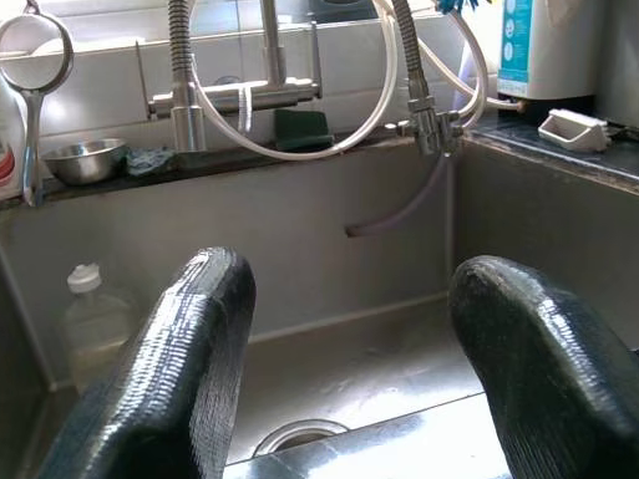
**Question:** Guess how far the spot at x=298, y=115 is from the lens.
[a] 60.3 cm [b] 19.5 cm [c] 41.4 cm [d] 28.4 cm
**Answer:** [a] 60.3 cm

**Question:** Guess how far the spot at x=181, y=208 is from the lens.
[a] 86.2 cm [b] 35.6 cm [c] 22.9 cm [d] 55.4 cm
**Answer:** [d] 55.4 cm

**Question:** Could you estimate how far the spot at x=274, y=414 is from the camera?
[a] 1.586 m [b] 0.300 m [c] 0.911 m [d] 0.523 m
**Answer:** [d] 0.523 m

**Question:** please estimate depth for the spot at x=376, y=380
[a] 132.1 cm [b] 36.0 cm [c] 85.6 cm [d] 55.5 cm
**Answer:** [d] 55.5 cm

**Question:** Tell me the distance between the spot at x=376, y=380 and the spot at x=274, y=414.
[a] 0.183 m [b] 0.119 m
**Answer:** [b] 0.119 m

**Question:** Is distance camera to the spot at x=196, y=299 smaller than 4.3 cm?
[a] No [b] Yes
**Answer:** [a] No

